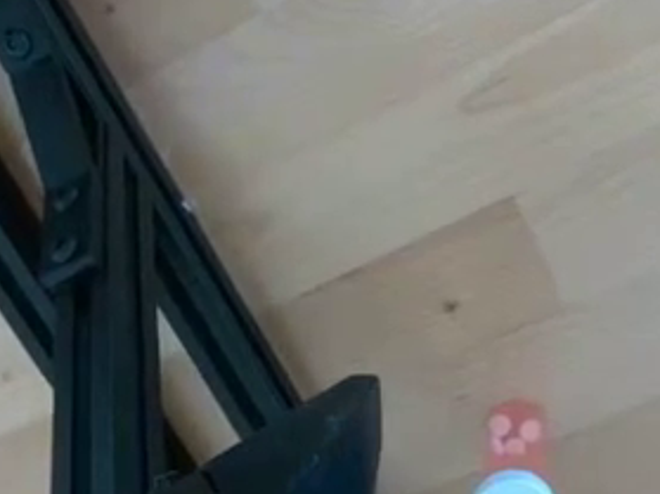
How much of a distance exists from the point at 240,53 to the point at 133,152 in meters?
0.049

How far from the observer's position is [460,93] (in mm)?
262

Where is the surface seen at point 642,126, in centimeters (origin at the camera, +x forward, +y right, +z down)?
(24.9, 10.6, -4.2)

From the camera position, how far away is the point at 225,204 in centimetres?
29.2

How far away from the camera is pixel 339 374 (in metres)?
0.299

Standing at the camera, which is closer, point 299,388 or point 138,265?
point 138,265

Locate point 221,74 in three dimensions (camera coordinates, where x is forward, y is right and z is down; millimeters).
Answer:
(280, -36, -60)

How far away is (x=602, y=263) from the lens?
26.4 centimetres

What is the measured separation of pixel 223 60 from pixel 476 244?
10.9 cm

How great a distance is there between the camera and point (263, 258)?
29.4cm

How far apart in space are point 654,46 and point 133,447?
0.661ft

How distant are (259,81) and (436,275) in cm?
9.2

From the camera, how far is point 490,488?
0.234 m

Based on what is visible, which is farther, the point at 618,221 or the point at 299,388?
the point at 299,388

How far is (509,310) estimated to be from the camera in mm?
276

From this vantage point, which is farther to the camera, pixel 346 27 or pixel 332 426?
pixel 346 27

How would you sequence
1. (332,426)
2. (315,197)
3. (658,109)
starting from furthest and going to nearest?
1. (315,197)
2. (658,109)
3. (332,426)

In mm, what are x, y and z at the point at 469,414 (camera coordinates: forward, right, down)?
(291, 54, 65)

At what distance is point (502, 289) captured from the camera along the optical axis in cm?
27.5

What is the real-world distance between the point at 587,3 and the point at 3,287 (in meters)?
0.231

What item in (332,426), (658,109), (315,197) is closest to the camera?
(332,426)

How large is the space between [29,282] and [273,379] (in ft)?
0.314

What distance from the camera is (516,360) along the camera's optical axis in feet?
0.920
